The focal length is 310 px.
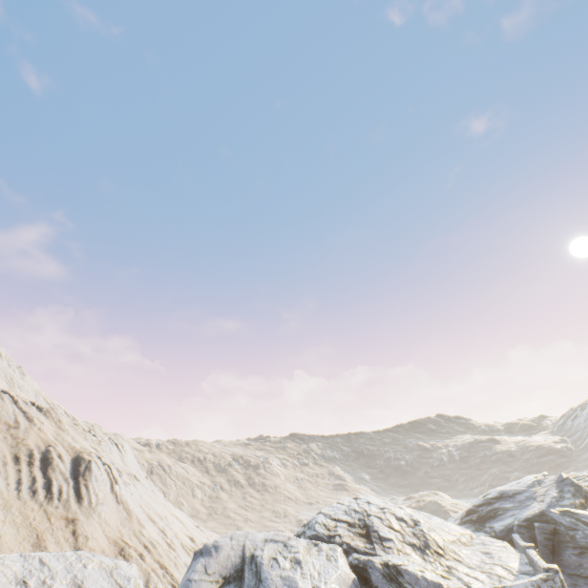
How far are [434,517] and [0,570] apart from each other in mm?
34459

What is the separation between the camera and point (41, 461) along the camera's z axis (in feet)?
109

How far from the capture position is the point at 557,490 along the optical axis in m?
29.0

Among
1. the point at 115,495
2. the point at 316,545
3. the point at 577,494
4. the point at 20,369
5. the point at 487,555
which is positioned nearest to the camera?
the point at 316,545

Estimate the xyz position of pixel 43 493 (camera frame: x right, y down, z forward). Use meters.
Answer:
(-24.32, 19.34, 29.68)

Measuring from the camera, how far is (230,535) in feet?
66.5

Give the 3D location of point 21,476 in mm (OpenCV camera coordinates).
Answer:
(-26935, 18005, 30191)

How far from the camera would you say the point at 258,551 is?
1853 cm

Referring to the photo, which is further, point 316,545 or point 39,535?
point 39,535

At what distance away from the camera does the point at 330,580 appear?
16.3 meters

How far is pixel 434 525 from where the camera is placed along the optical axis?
93.7ft

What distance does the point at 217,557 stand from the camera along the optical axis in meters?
18.1

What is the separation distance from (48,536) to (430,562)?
30.3 m

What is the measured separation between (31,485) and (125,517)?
964 centimetres

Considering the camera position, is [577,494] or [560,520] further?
[577,494]

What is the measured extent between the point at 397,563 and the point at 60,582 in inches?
661

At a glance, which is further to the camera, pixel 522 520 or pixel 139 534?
pixel 139 534

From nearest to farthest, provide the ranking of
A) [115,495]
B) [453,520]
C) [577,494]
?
1. [577,494]
2. [115,495]
3. [453,520]

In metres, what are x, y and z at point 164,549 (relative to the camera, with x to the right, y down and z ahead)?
(-13.10, 25.78, 31.11)

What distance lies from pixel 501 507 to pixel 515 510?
1.78 m

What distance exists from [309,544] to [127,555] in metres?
19.5

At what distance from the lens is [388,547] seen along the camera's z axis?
843 inches

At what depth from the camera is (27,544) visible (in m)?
24.4
